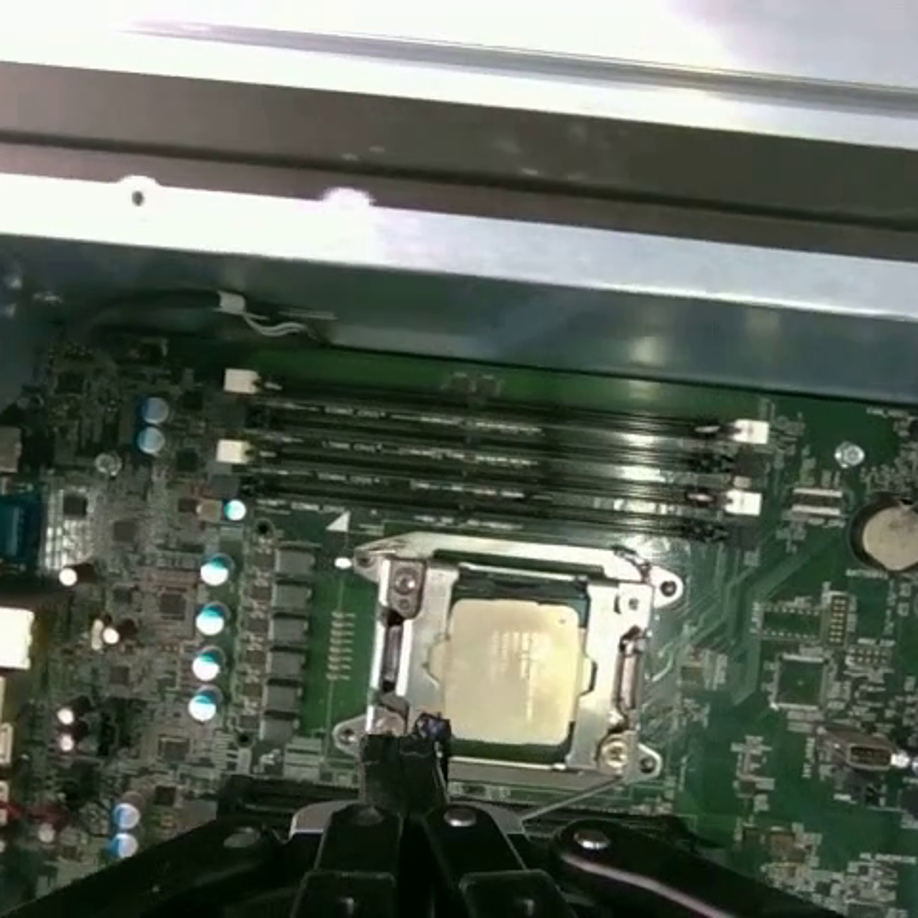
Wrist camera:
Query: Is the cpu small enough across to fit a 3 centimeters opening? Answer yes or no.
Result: No
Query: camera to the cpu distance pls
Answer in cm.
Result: 22.9
